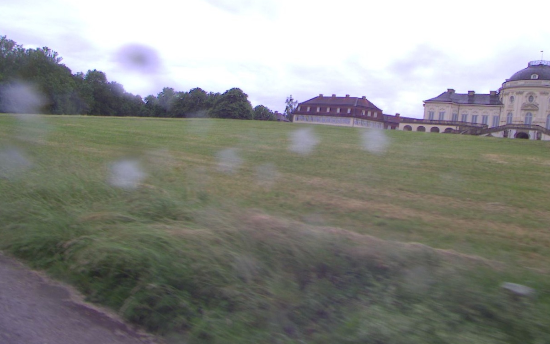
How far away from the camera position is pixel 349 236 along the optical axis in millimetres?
5594

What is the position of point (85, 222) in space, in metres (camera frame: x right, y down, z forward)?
(-2.45, 0.64, 6.25)

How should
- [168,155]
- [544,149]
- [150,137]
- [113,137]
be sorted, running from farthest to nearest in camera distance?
[544,149], [150,137], [113,137], [168,155]

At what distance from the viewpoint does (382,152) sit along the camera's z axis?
792 inches

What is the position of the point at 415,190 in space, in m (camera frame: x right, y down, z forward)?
(3.46, 0.45, 10.73)

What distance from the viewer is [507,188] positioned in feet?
38.4

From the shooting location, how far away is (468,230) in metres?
7.03

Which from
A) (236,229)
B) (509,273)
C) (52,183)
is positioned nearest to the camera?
(509,273)

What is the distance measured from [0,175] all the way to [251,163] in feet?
27.8

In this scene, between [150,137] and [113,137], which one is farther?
[150,137]

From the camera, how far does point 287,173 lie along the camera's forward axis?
13.2 metres

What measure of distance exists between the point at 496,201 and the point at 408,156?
29.6 feet

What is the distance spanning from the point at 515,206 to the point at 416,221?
347 centimetres

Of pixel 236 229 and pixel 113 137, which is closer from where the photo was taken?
pixel 236 229

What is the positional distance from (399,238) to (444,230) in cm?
107

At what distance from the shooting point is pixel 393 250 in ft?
15.9

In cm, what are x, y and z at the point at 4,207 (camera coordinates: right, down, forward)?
(-354, 46, 645)

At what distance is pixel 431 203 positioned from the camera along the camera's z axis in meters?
9.32

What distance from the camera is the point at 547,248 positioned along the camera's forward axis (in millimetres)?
6239

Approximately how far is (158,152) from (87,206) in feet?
38.0

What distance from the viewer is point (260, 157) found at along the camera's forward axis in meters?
17.1

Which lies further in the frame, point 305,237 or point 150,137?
point 150,137

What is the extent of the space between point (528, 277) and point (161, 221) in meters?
4.43
